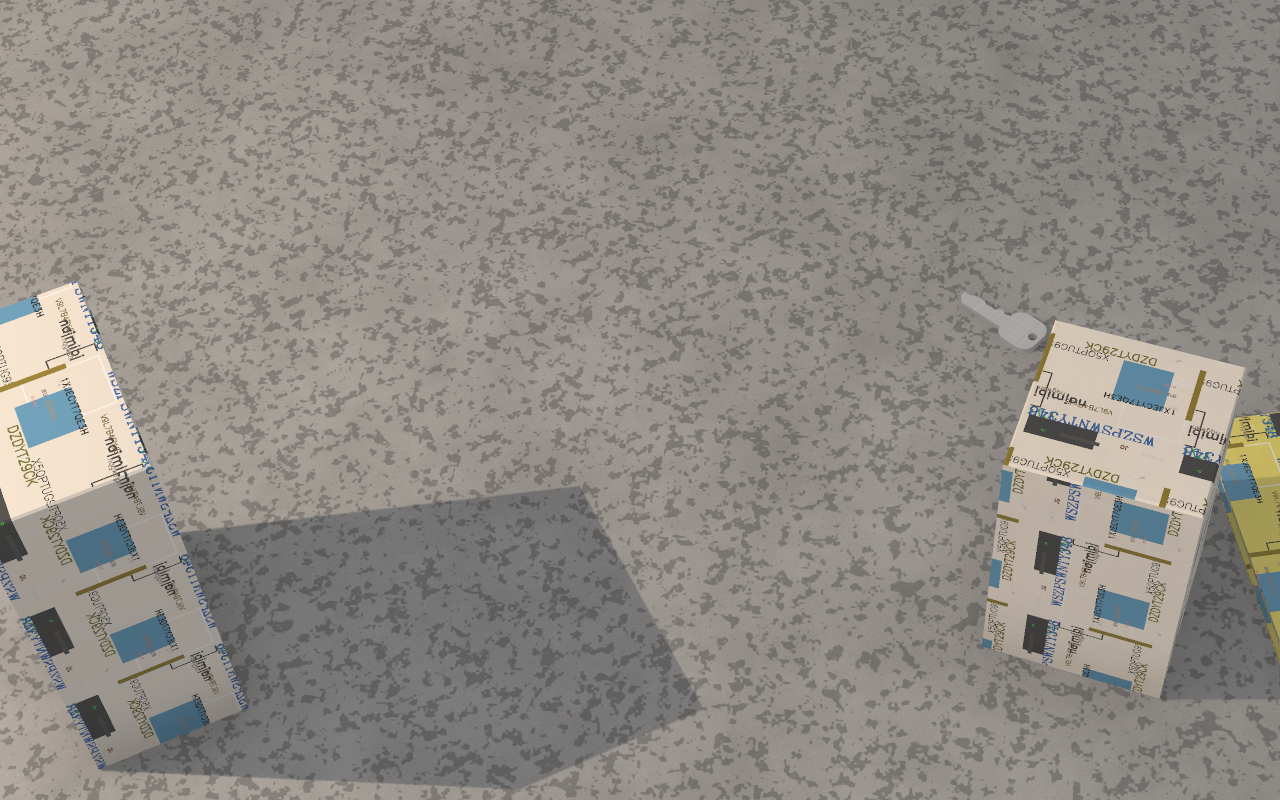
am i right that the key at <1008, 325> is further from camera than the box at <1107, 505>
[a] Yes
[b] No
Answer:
[a]
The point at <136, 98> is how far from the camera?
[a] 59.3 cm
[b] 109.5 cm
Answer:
[b]
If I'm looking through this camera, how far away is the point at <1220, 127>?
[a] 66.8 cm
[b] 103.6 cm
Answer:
[b]
